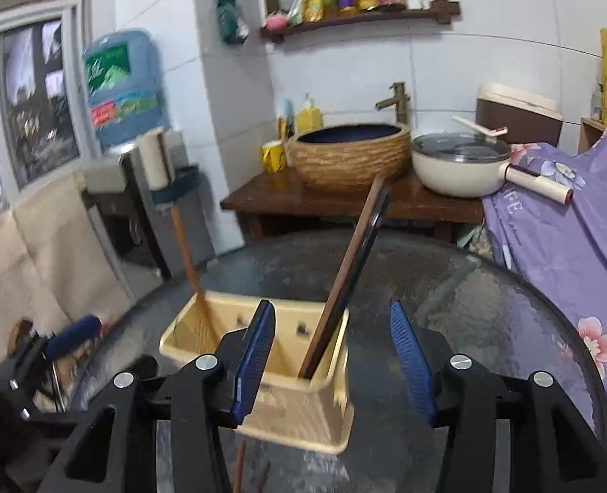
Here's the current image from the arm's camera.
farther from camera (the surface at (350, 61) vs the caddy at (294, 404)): The surface at (350, 61)
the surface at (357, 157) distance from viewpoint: 28 inches
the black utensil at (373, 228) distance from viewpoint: 8 inches
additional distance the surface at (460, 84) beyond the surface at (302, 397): 25 inches
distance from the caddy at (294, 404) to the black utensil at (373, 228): 5 inches
